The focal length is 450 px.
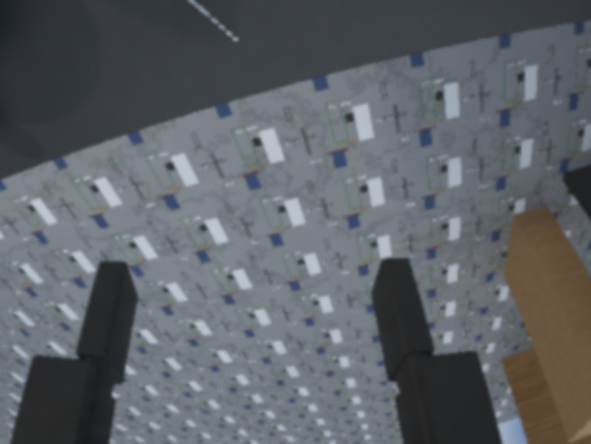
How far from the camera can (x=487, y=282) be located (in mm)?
2018

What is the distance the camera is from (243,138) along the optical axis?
1.357 meters

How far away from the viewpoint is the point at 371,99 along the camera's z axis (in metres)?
1.301

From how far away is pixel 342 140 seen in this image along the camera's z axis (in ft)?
4.579

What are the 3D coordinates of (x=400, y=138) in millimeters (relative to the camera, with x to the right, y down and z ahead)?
(342, -266, 1409)

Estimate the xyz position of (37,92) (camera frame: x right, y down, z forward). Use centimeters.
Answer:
(-22.7, -11.5, 33.9)

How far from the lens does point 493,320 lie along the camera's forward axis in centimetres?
228.6

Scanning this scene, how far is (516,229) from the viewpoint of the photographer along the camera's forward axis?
1.709m

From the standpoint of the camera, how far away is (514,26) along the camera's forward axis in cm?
33.9

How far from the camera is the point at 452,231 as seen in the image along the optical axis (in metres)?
1.742

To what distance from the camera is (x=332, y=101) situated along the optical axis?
1295mm

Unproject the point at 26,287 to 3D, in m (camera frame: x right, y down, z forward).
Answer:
(-1.229, 0.318, 1.780)
